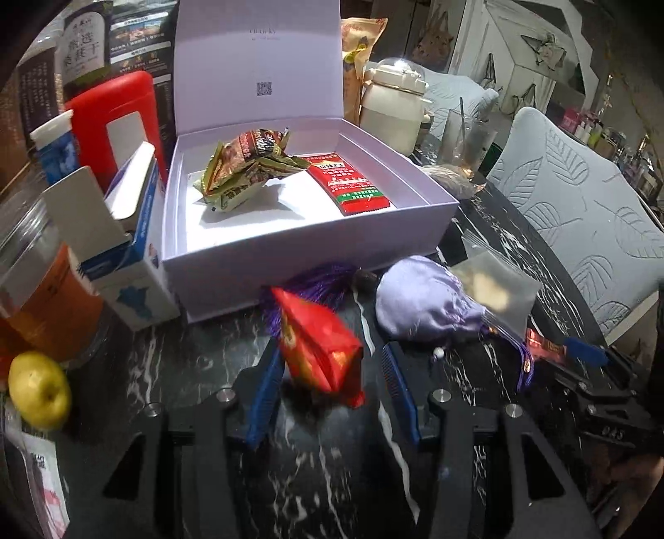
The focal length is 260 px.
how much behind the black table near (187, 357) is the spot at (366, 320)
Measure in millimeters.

37 mm

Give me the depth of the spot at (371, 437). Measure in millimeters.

124 mm

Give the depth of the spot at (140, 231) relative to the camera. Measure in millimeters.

108 mm

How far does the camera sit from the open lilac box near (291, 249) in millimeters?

146 mm

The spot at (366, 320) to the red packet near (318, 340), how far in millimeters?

87 mm

